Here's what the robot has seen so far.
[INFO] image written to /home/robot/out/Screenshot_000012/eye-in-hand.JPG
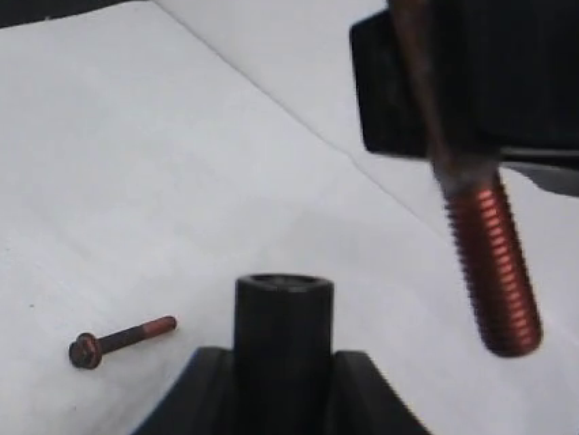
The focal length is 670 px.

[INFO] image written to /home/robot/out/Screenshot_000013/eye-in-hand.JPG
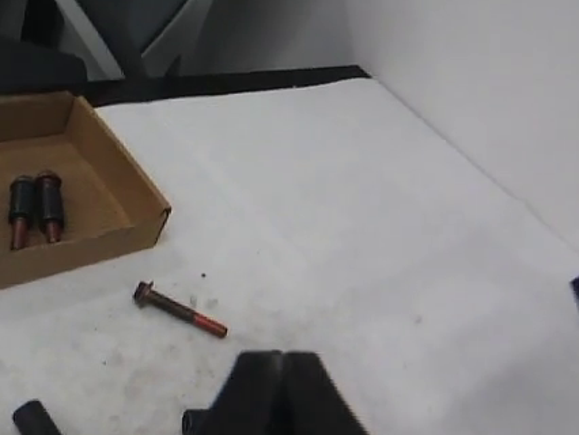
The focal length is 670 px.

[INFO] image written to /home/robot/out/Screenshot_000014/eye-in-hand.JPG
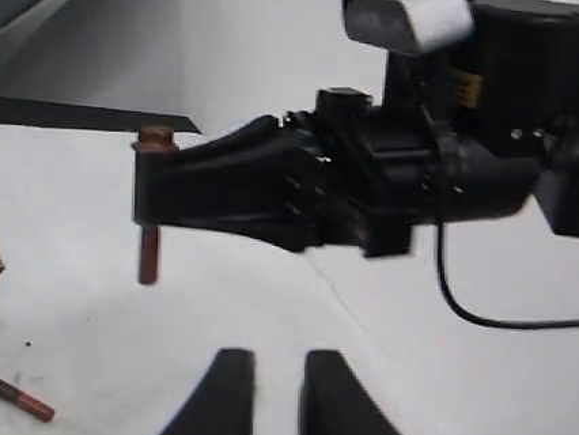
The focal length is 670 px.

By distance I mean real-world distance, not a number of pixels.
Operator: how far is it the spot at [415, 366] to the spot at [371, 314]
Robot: The distance of the spot at [415, 366] from the spot at [371, 314] is about 82 millimetres.
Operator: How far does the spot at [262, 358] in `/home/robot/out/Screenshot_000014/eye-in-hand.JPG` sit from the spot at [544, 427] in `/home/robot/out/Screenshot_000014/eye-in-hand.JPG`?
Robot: A string stretched from the spot at [544, 427] in `/home/robot/out/Screenshot_000014/eye-in-hand.JPG` to the spot at [262, 358] in `/home/robot/out/Screenshot_000014/eye-in-hand.JPG` would measure 342 millimetres.
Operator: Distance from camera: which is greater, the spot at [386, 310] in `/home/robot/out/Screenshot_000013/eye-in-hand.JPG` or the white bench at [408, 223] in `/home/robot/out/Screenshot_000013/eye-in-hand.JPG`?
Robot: Given the spot at [386, 310] in `/home/robot/out/Screenshot_000013/eye-in-hand.JPG` and the white bench at [408, 223] in `/home/robot/out/Screenshot_000013/eye-in-hand.JPG`, the farther one from the lens is the white bench at [408, 223] in `/home/robot/out/Screenshot_000013/eye-in-hand.JPG`.
